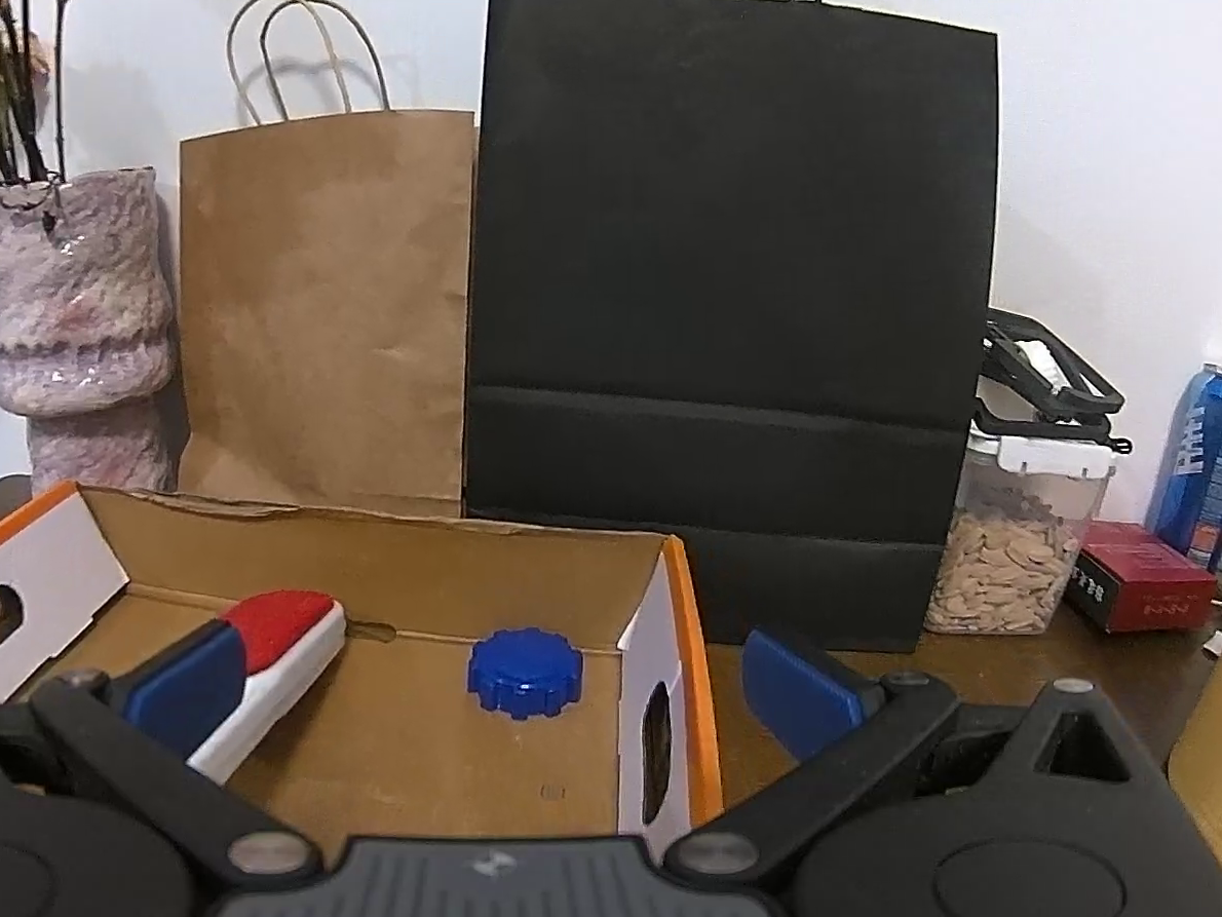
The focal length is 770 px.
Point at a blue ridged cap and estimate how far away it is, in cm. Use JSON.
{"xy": [521, 674], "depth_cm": 33.4}
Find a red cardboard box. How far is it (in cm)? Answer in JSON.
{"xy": [1131, 580], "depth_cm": 34.3}
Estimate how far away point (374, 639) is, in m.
0.382
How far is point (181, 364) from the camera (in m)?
0.514
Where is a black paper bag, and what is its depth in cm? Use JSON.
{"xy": [731, 209], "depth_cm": 32.9}
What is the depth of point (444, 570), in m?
0.372
